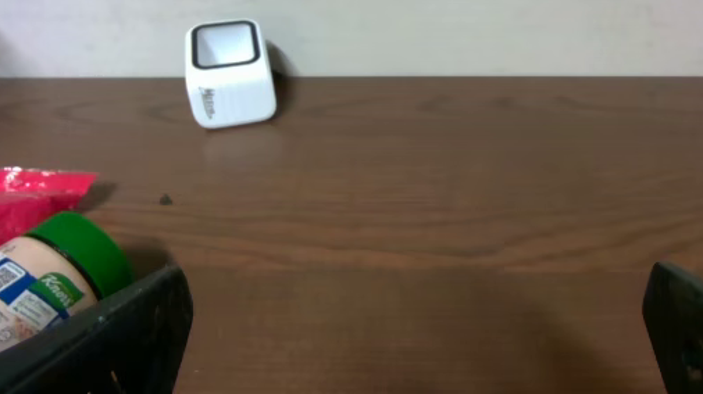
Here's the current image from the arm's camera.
How far must I push the gripper forward so the fingertips line up with the jar @ [59, 268]? Reply in plain English.

Looks like 11.9 cm.

Find: distance between gripper tips and the barcode @ [6, 275]. Reply in plain English.

24.5 cm from the fingertips.

How far is the jar @ [59, 268] displaced sideways from the gripper fingers? Reply in plain English.

My estimate is 19.2 cm to the left.

